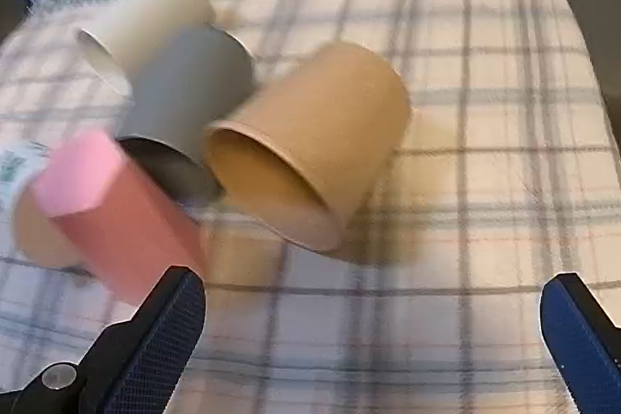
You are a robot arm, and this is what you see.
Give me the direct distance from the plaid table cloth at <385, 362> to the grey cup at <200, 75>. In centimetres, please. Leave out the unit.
19.4
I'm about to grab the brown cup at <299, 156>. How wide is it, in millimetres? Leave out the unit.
75
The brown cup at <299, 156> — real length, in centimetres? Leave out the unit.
11.6
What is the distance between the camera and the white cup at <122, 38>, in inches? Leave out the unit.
13.2
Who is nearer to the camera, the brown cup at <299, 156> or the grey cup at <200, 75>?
brown cup
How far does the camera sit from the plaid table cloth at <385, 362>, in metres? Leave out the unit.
0.234
